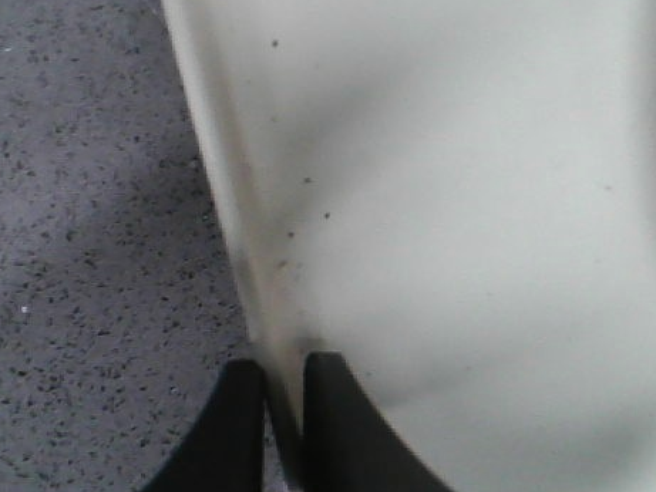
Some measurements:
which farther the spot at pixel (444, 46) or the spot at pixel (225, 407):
the spot at pixel (444, 46)
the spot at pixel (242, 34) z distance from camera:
4.8 inches
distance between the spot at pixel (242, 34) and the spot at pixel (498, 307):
2.7 inches
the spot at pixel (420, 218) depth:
5.1 inches
